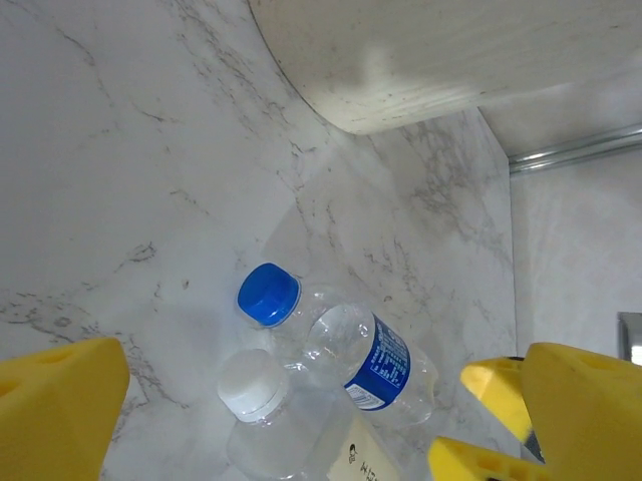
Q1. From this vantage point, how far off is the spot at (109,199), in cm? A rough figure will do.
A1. about 18 centimetres

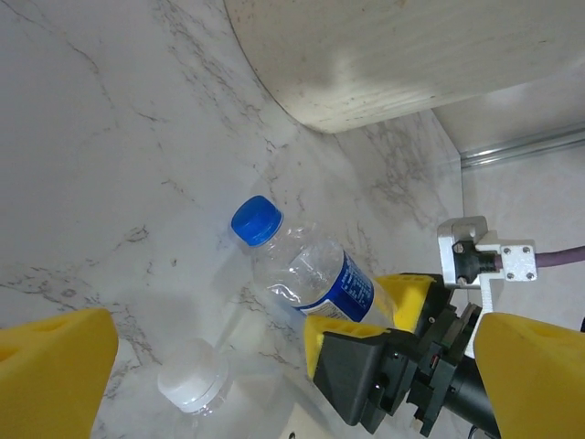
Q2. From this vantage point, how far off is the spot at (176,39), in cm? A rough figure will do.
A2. about 24 centimetres

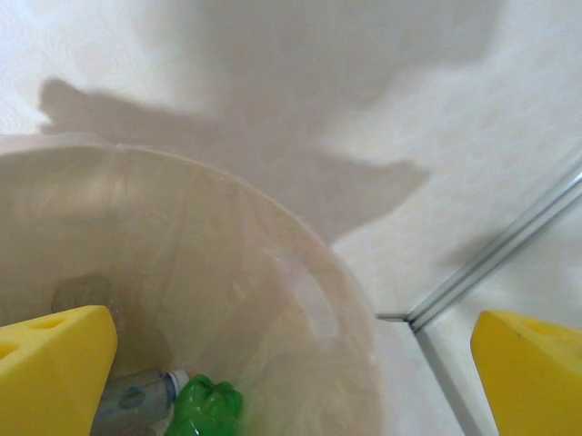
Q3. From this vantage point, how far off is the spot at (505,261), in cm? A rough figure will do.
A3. about 61 centimetres

